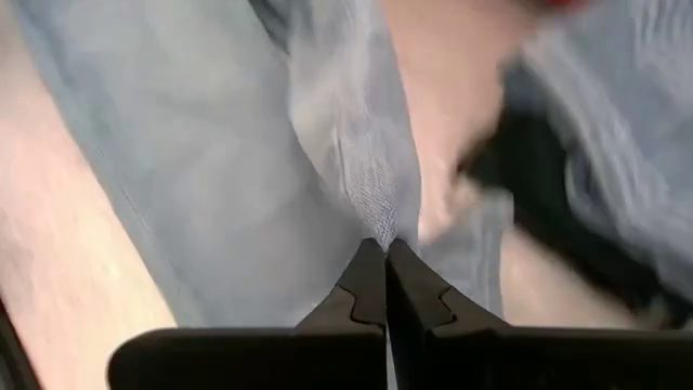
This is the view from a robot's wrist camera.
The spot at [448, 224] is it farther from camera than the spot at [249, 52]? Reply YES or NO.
NO
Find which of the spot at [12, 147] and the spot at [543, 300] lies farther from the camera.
the spot at [12, 147]
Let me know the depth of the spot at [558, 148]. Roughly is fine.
11 inches
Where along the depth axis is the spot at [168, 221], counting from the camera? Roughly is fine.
13 inches
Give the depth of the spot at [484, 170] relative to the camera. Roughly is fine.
12 inches
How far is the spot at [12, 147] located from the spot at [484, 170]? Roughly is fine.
19 inches
